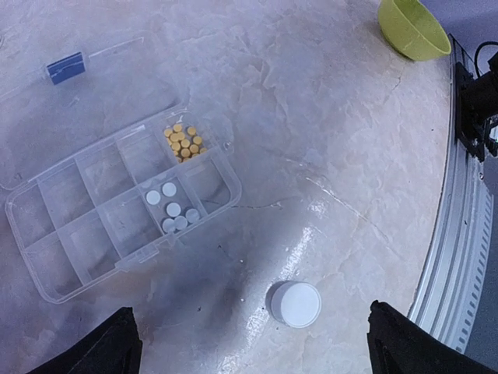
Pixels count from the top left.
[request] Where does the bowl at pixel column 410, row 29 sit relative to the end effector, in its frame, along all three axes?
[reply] 0.179 metres to the right, 0.142 metres up and 0.225 metres forward
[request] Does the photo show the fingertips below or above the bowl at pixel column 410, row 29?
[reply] below
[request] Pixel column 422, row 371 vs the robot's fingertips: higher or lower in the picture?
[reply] lower
